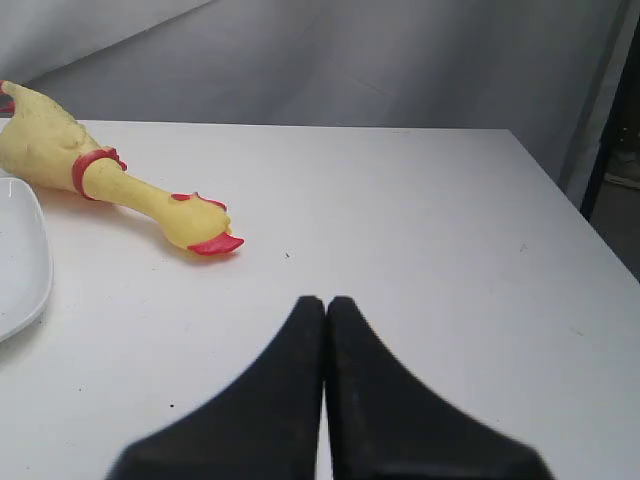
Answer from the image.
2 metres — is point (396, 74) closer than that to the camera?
Yes

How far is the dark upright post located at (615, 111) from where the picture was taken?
0.795 metres

